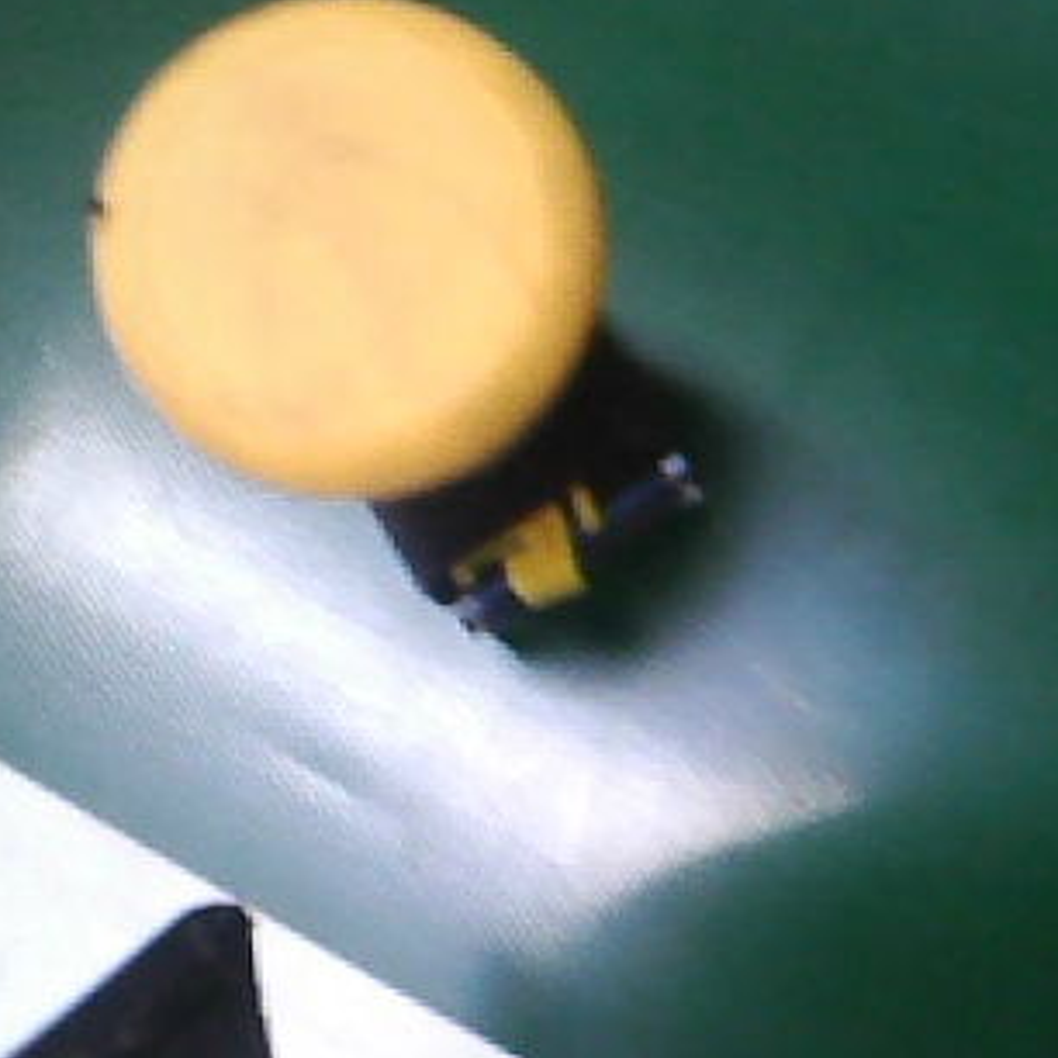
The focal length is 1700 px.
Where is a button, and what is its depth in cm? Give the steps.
Pixel: (350, 240)
Edges: (169, 62), (531, 424)
Size in the image = √((531 - 169)² + (424 - 62)²) = 512 px
Actual size ≈ 3.4 cm
Distance = focal length × actual size / size in the image = 1700 × 3.4 / 512 = 11.3 cm
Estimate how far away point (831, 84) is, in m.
0.20
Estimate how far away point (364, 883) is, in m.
0.19
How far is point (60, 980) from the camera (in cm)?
25.7
